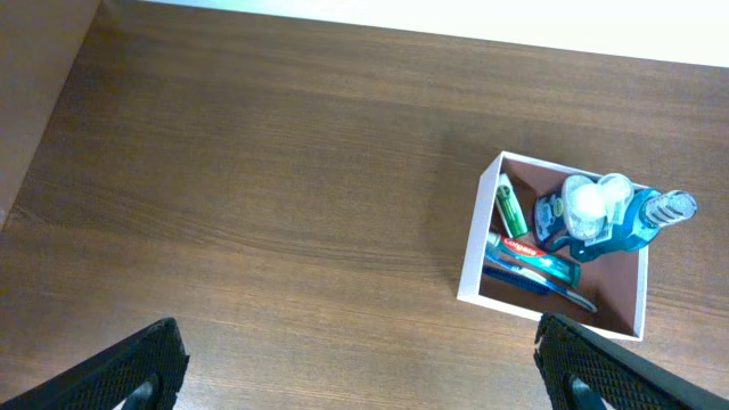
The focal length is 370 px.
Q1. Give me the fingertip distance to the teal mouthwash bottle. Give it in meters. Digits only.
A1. 0.41

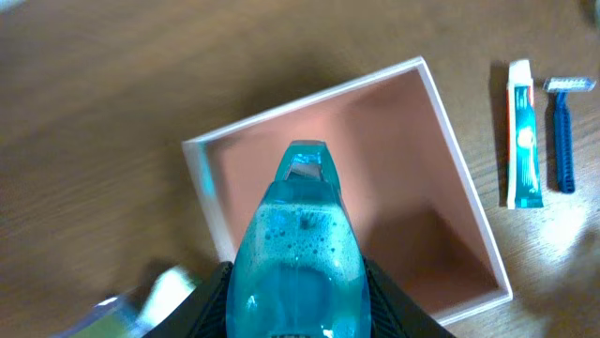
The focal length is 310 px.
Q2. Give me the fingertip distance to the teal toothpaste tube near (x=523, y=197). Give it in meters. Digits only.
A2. 0.31

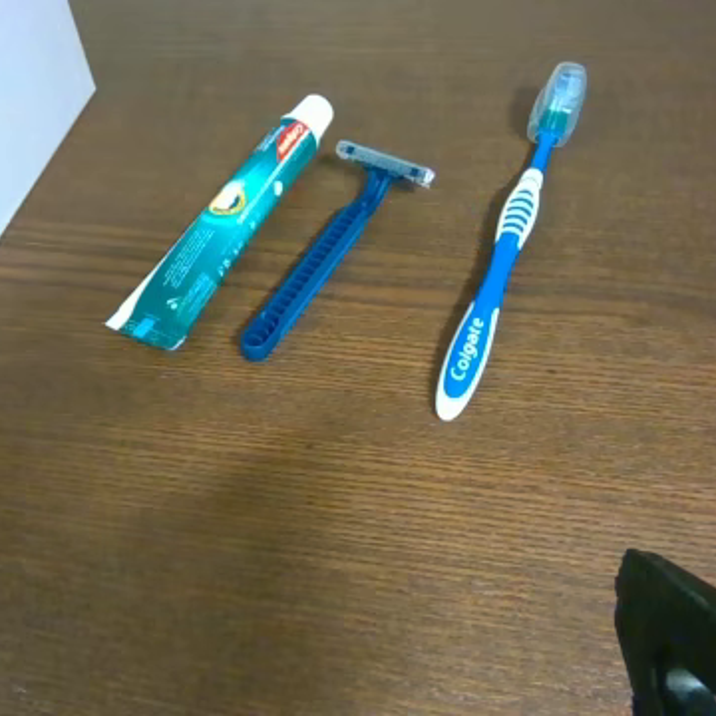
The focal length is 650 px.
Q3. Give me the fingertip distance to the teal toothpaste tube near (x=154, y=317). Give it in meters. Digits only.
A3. 0.17

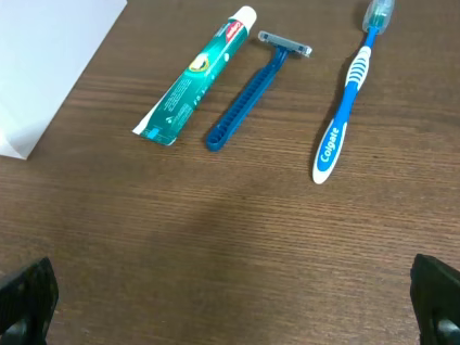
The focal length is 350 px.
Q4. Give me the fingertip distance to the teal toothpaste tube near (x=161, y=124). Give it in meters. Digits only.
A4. 0.17

